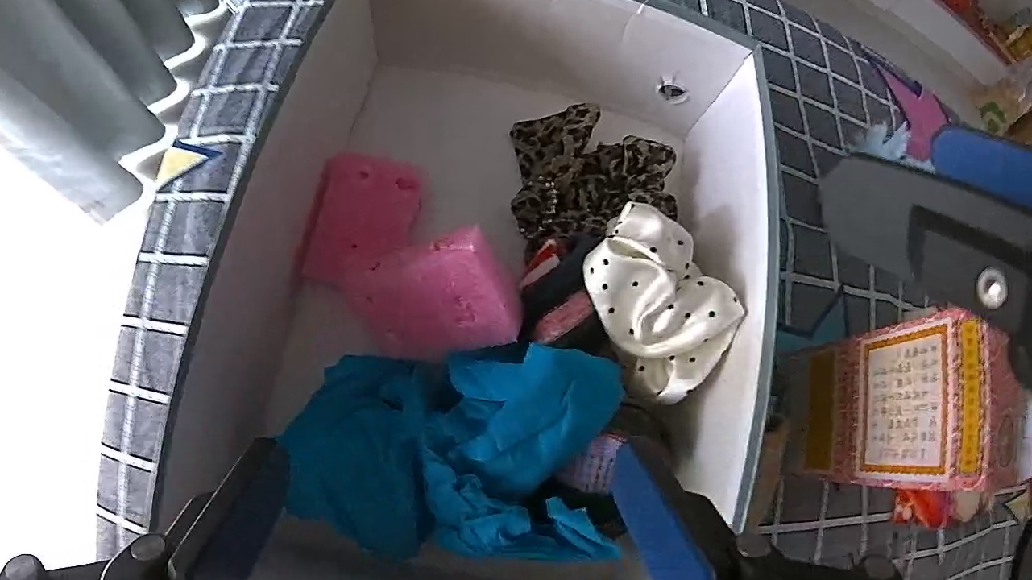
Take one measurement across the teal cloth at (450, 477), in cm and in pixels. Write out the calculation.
Actual size ~ 7.7 cm
Edge pixels: (450, 550), (452, 356)
Size in pixels = sqrt((452 - 450)**2 + (550 - 356)**2) = 194 px
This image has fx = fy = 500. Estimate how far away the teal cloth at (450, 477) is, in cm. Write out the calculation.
Distance = focal length * actual size / size in pixels = 500 * 7.7 / 194 = 19.8 cm
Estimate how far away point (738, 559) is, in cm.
6.6
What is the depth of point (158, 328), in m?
0.242
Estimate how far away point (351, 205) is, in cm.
23.4
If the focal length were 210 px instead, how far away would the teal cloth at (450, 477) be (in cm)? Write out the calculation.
Distance = focal length * actual size / size in pixels = 210 * 7.7 / 194 = 8.3 cm
